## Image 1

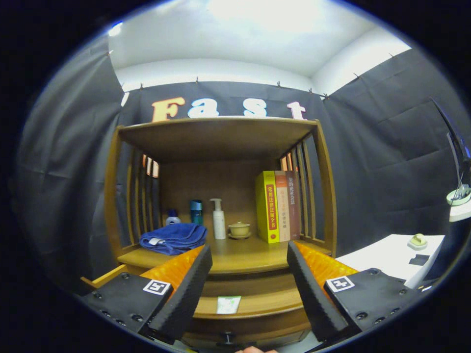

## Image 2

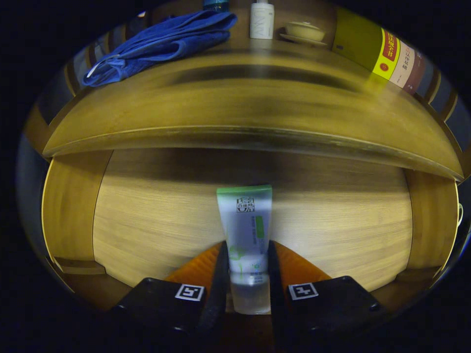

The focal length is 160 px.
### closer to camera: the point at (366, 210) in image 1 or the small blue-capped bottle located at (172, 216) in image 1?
The small blue-capped bottle located at (172, 216) in image 1.

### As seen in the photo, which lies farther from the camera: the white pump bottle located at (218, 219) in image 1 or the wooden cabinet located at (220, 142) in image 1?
The white pump bottle.

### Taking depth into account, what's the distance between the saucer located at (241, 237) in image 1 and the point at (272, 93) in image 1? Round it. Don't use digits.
Sixty-two inches.

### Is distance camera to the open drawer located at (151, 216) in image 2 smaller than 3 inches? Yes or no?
No.

